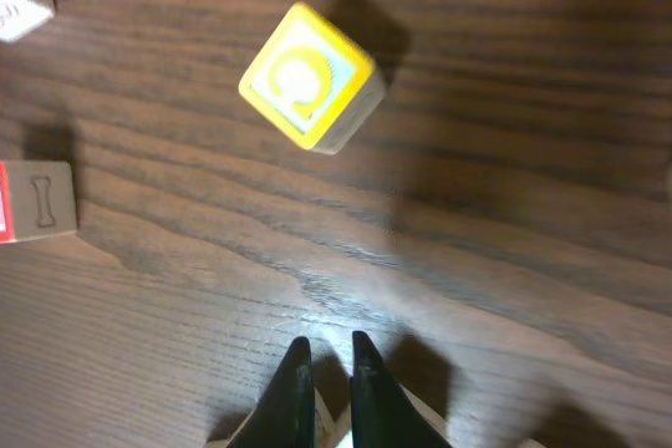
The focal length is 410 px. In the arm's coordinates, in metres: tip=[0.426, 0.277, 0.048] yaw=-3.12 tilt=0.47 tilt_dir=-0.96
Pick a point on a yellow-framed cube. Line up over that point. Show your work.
Yellow-framed cube: pixel (311, 81)
Going straight down, the gripper lands at: (359, 313)
Offset right in the image ≈ -0.007 m
Offset up in the image ≈ 0.072 m
Image right, in the arm's axes = (cos(yaw), sin(yaw)) = (cos(-3.12), sin(-3.12)) = (-1.000, -0.022)
Image up, in the arm's axes = (-sin(yaw), cos(yaw)) = (0.022, -1.000)
Move = offset right * image right + offset up * image up = -0.007 * (-1.000, -0.022) + 0.072 * (0.022, -1.000) = (0.009, -0.072) m
Target = tip + move = (0.426, 0.277) + (0.009, -0.072) = (0.435, 0.205) m
Distance to move = sqrt(0.009^2 + (-0.072)^2) = 0.073 m
Lined up before moving (within 0.02 m)? 0.073 >= 0.02, so no
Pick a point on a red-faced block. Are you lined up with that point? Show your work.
Red-faced block: pixel (13, 197)
Going straight down, the gripper lands at: (359, 313)
Offset right in the image ≈ -0.123 m
Offset up in the image ≈ 0.041 m
Image right, in the arm's axes = (cos(yaw), sin(yaw)) = (cos(-3.12), sin(-3.12)) = (-1.000, -0.022)
Image up, in the arm's axes = (-sin(yaw), cos(yaw)) = (0.022, -1.000)
Move = offset right * image right + offset up * image up = -0.123 * (-1.000, -0.022) + 0.041 * (0.022, -1.000) = (0.124, -0.038) m
Target = tip + move = (0.426, 0.277) + (0.124, -0.038) = (0.550, 0.239) m
Distance to move = sqrt(0.124^2 + (-0.038)^2) = 0.130 m
Lined up (within 0.02 m)? 0.130 >= 0.02, so no
